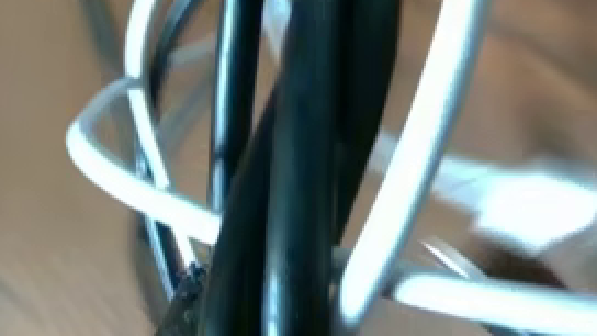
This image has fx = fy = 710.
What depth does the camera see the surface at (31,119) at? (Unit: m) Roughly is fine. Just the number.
0.45
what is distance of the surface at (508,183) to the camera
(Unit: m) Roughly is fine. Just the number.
0.19
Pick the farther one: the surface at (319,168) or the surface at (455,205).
surface at (455,205)
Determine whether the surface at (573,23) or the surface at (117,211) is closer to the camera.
surface at (573,23)
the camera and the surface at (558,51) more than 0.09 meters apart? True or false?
true
